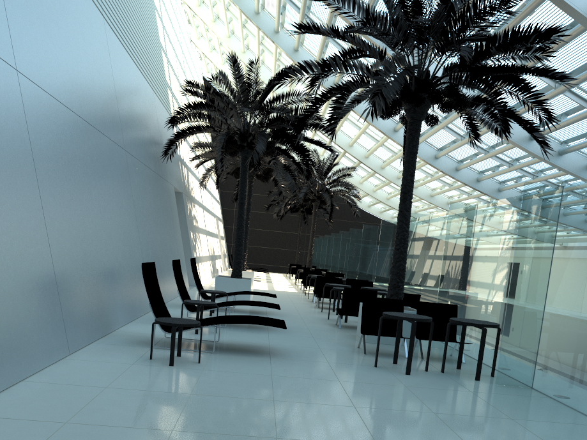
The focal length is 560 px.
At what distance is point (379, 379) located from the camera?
679 centimetres

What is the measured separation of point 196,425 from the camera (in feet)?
14.2

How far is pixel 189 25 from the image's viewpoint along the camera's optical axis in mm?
34594

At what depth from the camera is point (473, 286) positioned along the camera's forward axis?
9708mm

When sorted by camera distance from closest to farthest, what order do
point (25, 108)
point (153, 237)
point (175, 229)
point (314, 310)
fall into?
1. point (25, 108)
2. point (153, 237)
3. point (314, 310)
4. point (175, 229)

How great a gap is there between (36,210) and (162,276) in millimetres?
7182

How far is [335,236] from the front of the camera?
2708cm

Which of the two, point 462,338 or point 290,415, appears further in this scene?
point 462,338

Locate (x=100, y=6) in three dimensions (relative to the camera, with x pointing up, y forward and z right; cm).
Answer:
(405, 1181, -374)

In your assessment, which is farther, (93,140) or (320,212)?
(320,212)

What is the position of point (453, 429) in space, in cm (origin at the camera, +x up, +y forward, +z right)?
(-191, 488, 149)

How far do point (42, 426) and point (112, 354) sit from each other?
284cm

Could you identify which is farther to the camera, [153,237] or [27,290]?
[153,237]

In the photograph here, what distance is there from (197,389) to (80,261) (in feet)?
10.1

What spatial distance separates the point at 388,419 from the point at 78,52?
25.2 ft

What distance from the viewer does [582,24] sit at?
10.6 m

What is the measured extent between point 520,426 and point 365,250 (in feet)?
44.0

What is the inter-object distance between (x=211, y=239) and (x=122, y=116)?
1673 centimetres

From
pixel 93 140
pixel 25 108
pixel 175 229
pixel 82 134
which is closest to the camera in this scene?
pixel 25 108

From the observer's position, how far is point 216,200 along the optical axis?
36461 millimetres

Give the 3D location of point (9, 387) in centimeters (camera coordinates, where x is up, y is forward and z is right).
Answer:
(-152, 494, -262)

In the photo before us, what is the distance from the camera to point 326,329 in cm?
1128

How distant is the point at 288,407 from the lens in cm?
511
